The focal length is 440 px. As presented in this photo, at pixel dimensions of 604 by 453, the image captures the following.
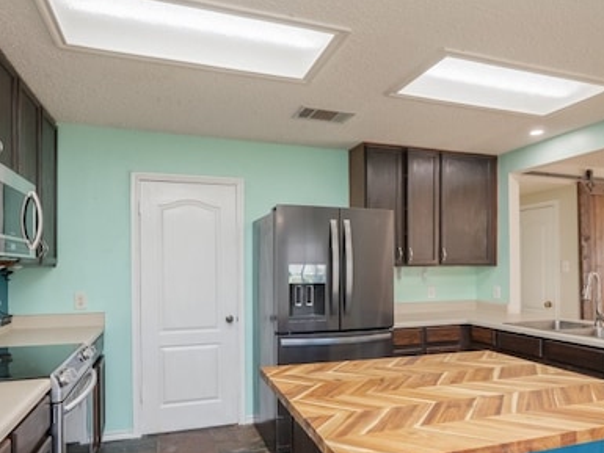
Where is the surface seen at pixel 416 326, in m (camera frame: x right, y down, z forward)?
(0.92, 0.82, 3.49)

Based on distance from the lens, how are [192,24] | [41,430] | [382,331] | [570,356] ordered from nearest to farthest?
[41,430] → [192,24] → [570,356] → [382,331]

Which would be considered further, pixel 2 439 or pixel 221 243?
pixel 221 243

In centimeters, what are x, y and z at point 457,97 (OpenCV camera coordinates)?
(100, -81, 290)

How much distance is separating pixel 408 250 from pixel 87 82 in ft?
8.75

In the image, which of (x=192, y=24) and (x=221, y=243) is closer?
(x=192, y=24)

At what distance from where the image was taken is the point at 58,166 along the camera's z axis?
341 centimetres

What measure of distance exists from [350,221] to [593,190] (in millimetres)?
2529

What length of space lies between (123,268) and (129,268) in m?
0.05

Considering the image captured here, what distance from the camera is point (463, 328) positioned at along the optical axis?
366 cm

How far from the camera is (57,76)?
2534 mm

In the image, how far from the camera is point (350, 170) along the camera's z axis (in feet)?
13.4

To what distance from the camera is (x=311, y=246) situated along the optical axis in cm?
315

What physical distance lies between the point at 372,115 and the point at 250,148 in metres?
1.17

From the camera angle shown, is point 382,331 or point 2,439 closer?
point 2,439

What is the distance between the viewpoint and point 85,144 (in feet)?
11.4

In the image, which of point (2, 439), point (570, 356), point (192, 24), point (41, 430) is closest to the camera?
point (2, 439)

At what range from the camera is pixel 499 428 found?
3.67ft

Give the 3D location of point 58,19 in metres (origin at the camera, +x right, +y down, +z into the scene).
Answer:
(-1.06, -0.89, 2.04)

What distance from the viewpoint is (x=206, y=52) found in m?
2.37

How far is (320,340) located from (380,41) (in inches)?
76.1

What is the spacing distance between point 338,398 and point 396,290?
2.86 metres

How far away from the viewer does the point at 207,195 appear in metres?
3.69
